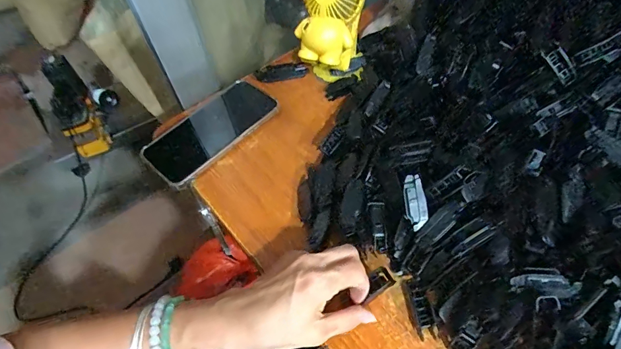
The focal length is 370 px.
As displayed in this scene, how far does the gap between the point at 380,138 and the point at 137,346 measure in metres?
0.292

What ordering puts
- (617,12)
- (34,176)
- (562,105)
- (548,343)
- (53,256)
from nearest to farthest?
1. (548,343)
2. (562,105)
3. (617,12)
4. (53,256)
5. (34,176)

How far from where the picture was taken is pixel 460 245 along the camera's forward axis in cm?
30.9

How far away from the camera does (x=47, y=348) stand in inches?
11.73

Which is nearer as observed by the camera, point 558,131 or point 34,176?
point 558,131

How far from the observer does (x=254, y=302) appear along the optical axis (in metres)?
0.285

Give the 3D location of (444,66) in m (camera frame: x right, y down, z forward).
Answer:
(0.146, -0.118, 0.401)

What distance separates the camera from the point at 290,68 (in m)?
0.510

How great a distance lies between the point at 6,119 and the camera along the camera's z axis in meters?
1.499

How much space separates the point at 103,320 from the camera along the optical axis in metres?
0.317

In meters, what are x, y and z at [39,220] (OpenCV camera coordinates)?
(-0.966, 0.165, 1.312)

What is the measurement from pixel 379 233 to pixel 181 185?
22.2 centimetres

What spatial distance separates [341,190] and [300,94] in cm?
18.5

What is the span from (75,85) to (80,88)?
0.055 feet

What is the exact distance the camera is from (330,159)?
40.6 centimetres

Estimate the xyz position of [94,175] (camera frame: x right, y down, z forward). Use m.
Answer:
(-0.735, 0.002, 1.248)

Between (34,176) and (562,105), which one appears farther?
(34,176)

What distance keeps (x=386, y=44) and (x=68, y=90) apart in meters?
1.083

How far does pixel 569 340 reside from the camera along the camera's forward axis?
270 mm

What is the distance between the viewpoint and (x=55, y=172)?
122.9cm

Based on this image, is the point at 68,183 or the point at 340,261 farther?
the point at 68,183

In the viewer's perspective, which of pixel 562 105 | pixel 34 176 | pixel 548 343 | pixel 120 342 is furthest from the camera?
pixel 34 176

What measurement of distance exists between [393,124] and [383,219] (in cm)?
10.7
